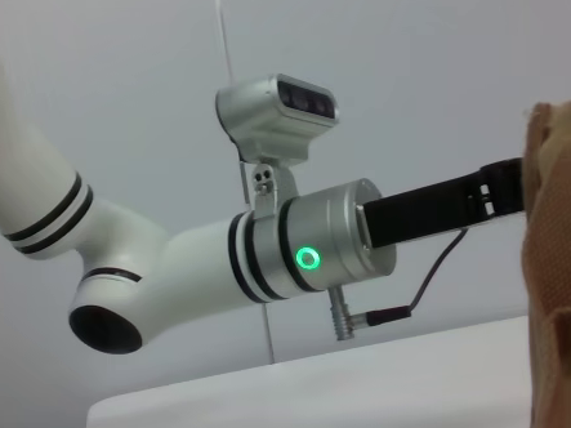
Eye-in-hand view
Report the depth value at pixel column 148, row 74.
1: 172.6 cm 2: 80.4 cm
2: 80.4 cm
Compare pixel column 357, row 365 with pixel column 255, row 92: which one is closer to the camera?
1: pixel column 357, row 365 2: pixel column 255, row 92
2: pixel column 255, row 92
I'd like to know the distance between pixel column 357, row 365 and pixel column 562, row 322.
1: 54.8 cm 2: 95.4 cm
1: 54.8 cm
Estimate depth: pixel column 562, row 322.
1: 54.9 cm 2: 29.6 cm 3: 102.0 cm 4: 189.5 cm
2: 29.6 cm
